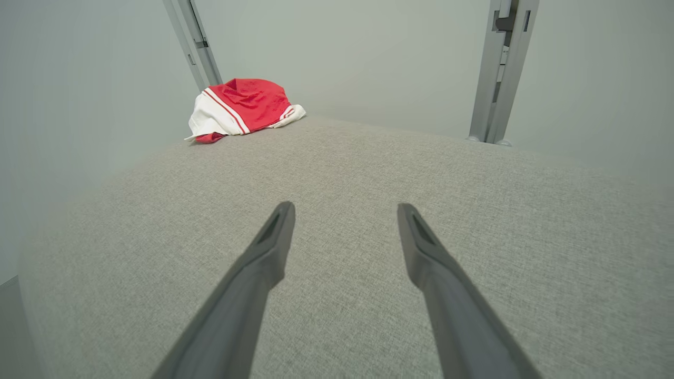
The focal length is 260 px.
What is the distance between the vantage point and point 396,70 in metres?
0.65

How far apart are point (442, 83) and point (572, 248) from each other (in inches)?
20.17

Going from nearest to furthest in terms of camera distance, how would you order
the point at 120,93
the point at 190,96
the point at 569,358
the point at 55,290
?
1. the point at 569,358
2. the point at 55,290
3. the point at 120,93
4. the point at 190,96

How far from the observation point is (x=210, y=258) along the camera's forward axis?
243 mm

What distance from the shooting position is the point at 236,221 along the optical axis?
27.7cm

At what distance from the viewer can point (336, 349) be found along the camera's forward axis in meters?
0.16

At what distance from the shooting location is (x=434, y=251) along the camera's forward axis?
0.261 ft

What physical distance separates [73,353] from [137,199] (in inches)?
7.89

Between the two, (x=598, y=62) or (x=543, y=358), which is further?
(x=598, y=62)

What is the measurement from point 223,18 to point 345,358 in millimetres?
1080

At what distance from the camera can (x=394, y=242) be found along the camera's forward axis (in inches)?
8.70

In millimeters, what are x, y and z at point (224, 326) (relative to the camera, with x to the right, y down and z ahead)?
(-26, 32, 59)

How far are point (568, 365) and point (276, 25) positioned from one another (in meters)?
0.93

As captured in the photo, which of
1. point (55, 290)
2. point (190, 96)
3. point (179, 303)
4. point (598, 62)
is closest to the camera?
point (179, 303)

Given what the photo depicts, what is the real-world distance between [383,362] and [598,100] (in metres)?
0.62

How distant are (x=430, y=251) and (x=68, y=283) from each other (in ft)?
1.22

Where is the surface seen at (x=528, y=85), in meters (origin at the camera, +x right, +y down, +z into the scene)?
(0.395, -0.209, 0.517)

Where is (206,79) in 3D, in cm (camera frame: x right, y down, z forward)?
(-50.1, -42.1, 99.9)

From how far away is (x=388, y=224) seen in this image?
238 millimetres

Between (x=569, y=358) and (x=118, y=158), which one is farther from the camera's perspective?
(x=118, y=158)

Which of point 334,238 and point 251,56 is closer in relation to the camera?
point 334,238

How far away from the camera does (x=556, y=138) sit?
53.8cm

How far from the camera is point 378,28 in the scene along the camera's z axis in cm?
62.1
